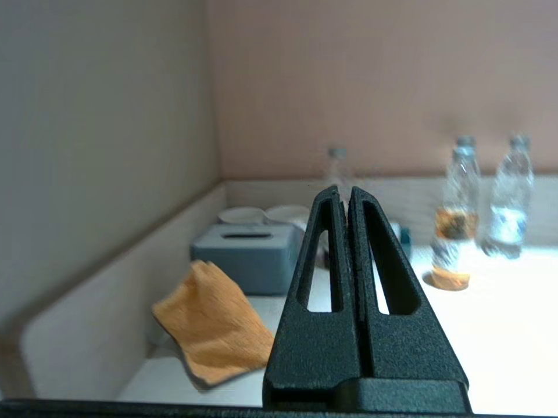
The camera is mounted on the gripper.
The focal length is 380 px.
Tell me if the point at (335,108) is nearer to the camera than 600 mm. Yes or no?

no

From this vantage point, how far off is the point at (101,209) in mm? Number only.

446

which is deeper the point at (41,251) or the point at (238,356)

point at (238,356)

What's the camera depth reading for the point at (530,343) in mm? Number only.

458

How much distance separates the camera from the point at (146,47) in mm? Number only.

527

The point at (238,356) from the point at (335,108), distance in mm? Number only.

485

